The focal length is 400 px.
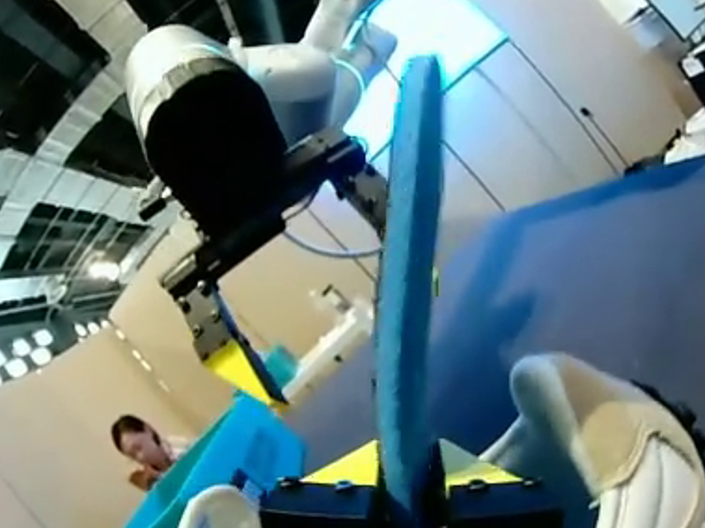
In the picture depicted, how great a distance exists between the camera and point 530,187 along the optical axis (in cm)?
208.4

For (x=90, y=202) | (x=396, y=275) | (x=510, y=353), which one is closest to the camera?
(x=396, y=275)

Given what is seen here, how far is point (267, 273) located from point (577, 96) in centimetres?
218.7

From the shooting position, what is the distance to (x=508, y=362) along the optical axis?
35.0cm

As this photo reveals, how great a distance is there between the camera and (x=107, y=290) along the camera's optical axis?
6566mm

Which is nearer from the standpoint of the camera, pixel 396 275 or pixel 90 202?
pixel 396 275

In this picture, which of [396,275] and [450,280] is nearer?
[396,275]

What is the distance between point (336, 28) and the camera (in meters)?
0.593

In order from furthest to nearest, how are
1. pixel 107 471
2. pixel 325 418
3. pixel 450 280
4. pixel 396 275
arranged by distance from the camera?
pixel 107 471
pixel 450 280
pixel 325 418
pixel 396 275

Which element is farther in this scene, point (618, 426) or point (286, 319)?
point (286, 319)

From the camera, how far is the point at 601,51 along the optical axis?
1953mm

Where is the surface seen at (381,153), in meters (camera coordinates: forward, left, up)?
(1.732, -0.121, 0.497)

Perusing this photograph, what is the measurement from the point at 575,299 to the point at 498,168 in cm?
194.4

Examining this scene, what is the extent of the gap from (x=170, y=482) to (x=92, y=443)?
174.3 centimetres

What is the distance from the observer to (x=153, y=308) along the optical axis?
2378 mm

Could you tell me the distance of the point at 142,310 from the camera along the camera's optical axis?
238.8cm

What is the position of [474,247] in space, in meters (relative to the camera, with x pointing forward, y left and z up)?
(0.868, -0.277, 0.040)

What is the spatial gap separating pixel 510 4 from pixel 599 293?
2.500 metres

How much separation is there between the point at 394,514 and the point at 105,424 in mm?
2531

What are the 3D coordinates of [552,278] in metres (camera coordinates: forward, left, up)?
(0.415, -0.231, -0.015)

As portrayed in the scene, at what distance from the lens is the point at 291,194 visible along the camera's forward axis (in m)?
0.215

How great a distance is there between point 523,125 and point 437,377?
6.749 feet

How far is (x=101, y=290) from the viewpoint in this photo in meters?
6.548
